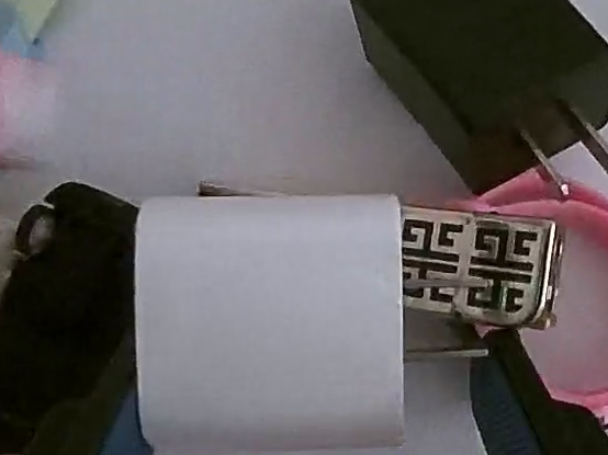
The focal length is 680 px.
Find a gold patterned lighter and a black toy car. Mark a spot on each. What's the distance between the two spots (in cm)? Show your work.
Gold patterned lighter: at (475, 275), depth ≈ 11.9 cm
Black toy car: at (47, 325), depth ≈ 13.9 cm
Offset in the image plane ≈ 9.0 cm
Depth offset = 13.9 - 11.9 = 2.0 cm
Straight-line distance = √(offset in the image plane² + depth offset²) = √(9.0² + 2.0²) = 9.2 cm
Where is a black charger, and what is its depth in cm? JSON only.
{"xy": [481, 50], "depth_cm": 13.4}
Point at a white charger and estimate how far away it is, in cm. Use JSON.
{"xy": [267, 325], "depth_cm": 9.9}
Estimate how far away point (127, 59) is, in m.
0.185
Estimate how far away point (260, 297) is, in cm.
10.0
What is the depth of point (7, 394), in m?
0.135
